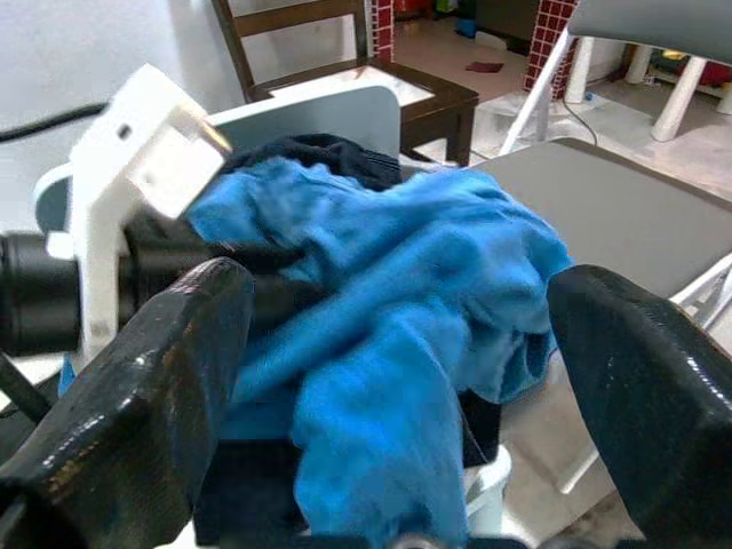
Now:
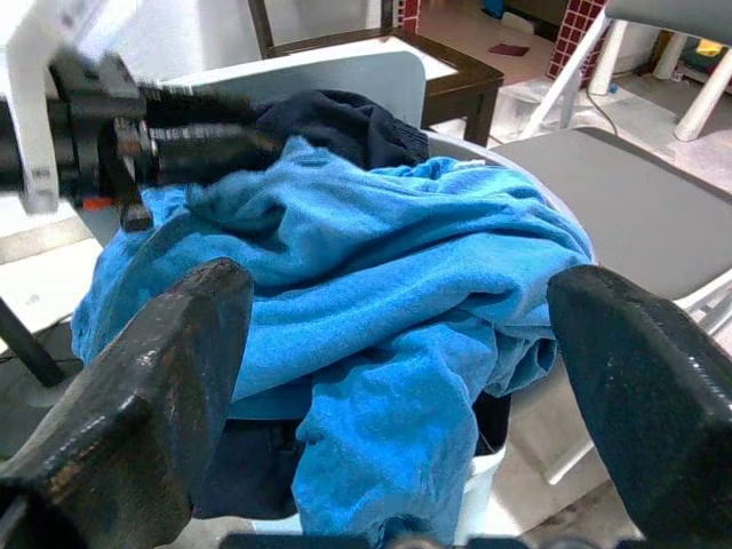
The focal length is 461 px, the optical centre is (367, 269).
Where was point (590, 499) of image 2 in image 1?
[604, 506]
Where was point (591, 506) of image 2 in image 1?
[605, 513]
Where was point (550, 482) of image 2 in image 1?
[563, 491]
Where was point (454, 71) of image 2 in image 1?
[430, 95]
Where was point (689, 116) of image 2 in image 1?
[663, 117]
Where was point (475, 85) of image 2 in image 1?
[451, 106]
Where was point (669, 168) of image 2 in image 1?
[649, 172]
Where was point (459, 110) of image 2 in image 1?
[439, 130]
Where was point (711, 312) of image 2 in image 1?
[703, 307]
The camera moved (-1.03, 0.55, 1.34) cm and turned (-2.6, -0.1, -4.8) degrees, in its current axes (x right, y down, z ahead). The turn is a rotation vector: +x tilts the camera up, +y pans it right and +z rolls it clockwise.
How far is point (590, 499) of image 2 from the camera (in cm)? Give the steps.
Same point in image 1: (604, 506)
Lens distortion: small
Without the rotation = (604, 506) rotated by (2.6, 0.1, 4.8) degrees = (580, 499)
Shift in x = 580 - 590 = -10 px
Pixels from centre = 580 - 367 = 213 px
Depth = (focal length · move right - pixels from centre · move ahead) / shift = (461 · (-1.03) - 213 · 1.34) / (-10) = (-474.83 - 285.42) / (-10) = -760.25 / (-10) = 76.0 cm
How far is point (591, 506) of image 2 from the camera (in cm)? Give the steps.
Same point in image 1: (605, 513)
Lens distortion: small
Without the rotation = (605, 513) rotated by (2.6, 0.1, 4.8) degrees = (581, 506)
Shift in x = 581 - 591 = -10 px
Pixels from centre = 581 - 367 = 214 px
Depth = (focal length · move right - pixels from centre · move ahead) / shift = (461 · (-1.03) - 214 · 1.34) / (-10) = (-474.83 - 286.76) / (-10) = -761.59 / (-10) = 76.2 cm
